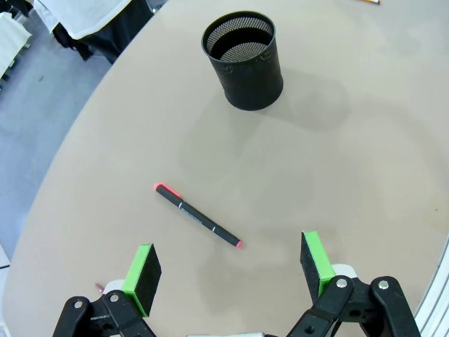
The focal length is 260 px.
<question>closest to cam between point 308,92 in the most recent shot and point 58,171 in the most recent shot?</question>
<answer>Point 308,92 in the most recent shot is in front.</answer>
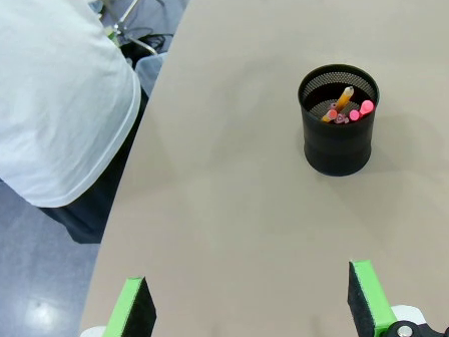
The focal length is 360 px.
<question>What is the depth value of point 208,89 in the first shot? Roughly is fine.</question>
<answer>37 cm from the camera.</answer>
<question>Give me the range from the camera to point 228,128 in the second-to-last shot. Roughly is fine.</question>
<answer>Point 228,128 in the second-to-last shot sits about 34 cm away.</answer>
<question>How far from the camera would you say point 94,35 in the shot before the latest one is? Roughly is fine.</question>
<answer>Point 94,35 in the shot before the latest one sits about 80 cm away.</answer>
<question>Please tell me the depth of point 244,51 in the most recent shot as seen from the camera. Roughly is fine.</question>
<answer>About 56 cm from the camera.</answer>
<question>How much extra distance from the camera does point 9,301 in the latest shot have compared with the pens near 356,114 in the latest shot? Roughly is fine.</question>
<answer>Point 9,301 in the latest shot sits 121 cm further back.</answer>
